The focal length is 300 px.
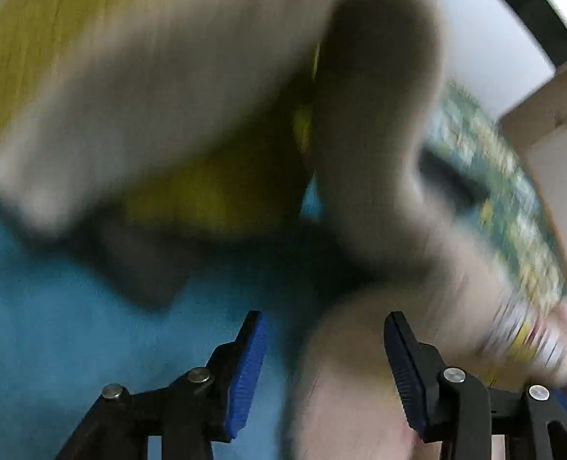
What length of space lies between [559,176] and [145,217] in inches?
118.63

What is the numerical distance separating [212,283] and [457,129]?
32.79 inches

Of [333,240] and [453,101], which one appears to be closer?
[333,240]

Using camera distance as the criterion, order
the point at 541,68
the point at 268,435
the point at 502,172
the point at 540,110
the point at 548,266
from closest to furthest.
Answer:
the point at 268,435 < the point at 548,266 < the point at 502,172 < the point at 541,68 < the point at 540,110

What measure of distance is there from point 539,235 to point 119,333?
1186 millimetres

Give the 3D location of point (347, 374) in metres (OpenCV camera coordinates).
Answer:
(0.046, 0.110, 0.205)

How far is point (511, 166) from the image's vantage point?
995 millimetres

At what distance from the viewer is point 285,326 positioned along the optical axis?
21.3 centimetres

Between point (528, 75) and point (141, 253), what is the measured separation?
7.056 ft

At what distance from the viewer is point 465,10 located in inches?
42.95

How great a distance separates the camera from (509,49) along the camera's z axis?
1157 mm

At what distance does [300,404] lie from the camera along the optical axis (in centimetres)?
18.6

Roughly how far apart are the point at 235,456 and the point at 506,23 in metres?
2.049

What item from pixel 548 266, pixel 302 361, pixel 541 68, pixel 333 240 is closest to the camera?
pixel 302 361

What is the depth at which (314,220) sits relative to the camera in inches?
10.79

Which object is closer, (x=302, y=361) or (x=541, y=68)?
(x=302, y=361)

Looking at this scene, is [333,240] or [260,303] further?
[333,240]

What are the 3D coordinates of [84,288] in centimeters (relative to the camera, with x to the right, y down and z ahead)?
(-13.1, 3.6, 16.0)

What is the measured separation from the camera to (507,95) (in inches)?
54.41

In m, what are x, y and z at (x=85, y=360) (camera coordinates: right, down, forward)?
(-0.124, 0.076, 0.141)

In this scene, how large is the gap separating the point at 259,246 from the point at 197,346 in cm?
9.2

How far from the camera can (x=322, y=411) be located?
18.7cm

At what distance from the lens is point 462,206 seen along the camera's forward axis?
39.4 centimetres
